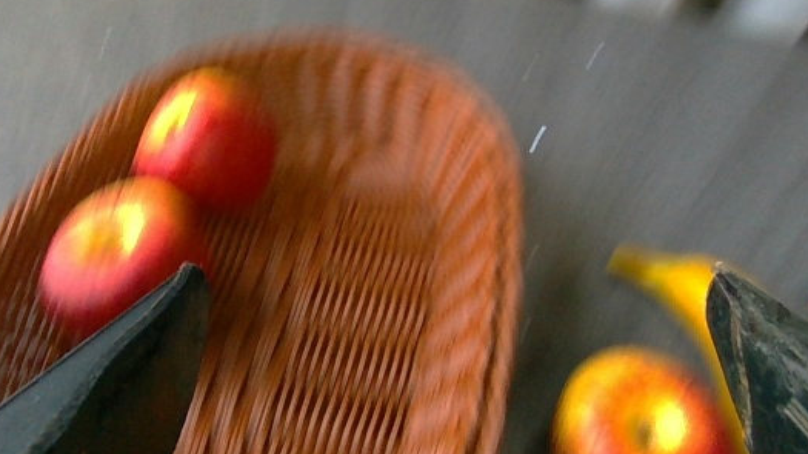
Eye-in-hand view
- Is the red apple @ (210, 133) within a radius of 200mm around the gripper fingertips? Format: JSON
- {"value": false}
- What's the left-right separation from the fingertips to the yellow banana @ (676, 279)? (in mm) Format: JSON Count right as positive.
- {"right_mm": 148}
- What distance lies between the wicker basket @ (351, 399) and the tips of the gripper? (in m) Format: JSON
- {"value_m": 0.209}
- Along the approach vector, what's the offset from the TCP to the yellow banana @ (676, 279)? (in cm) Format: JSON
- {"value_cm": 18.3}
